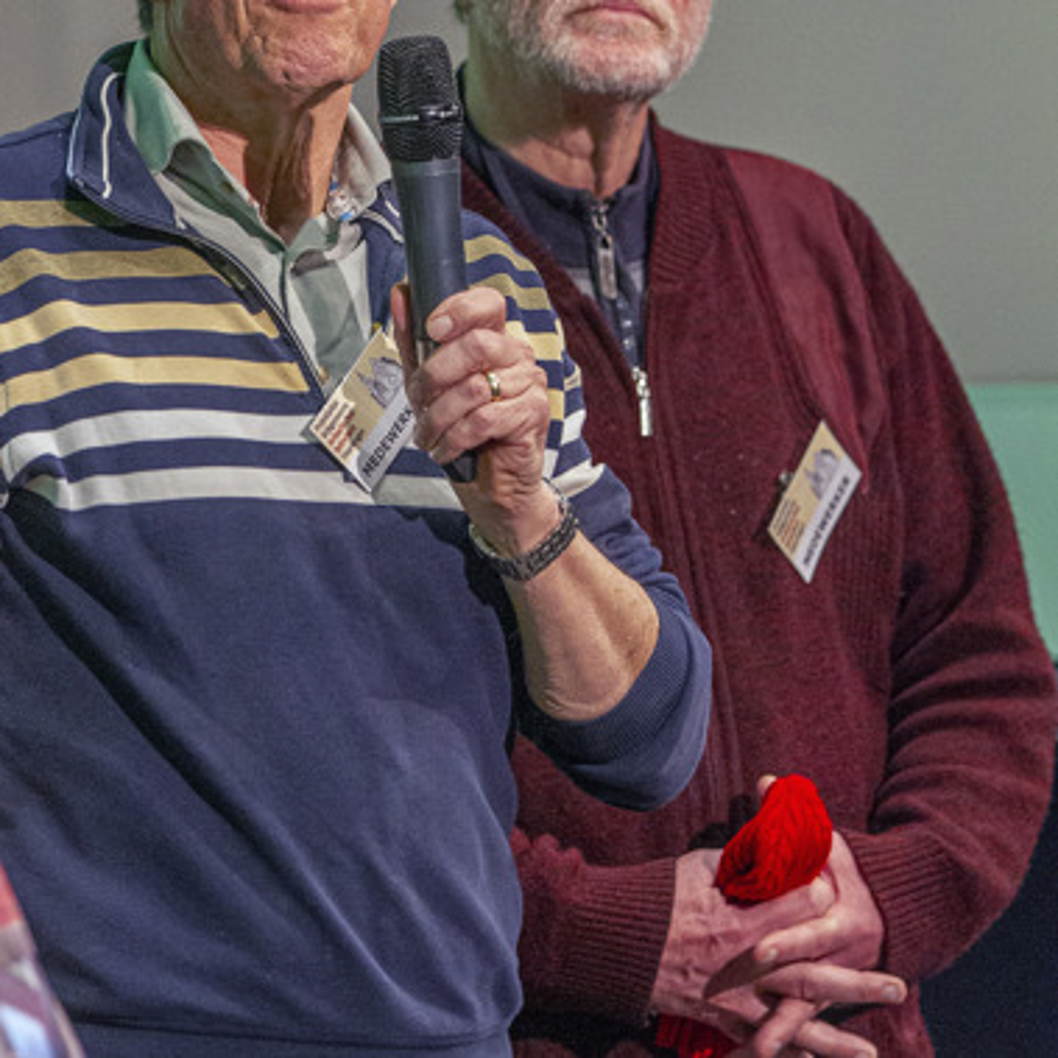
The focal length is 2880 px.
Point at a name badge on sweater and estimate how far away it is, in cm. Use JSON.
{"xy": [813, 501], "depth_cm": 211.0}
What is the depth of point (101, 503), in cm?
157.8
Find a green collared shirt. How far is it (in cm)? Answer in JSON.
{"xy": [247, 235], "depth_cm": 167.7}
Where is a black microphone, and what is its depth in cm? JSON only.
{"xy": [422, 177], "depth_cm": 152.9}
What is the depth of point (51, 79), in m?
2.351
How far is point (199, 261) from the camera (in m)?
1.650
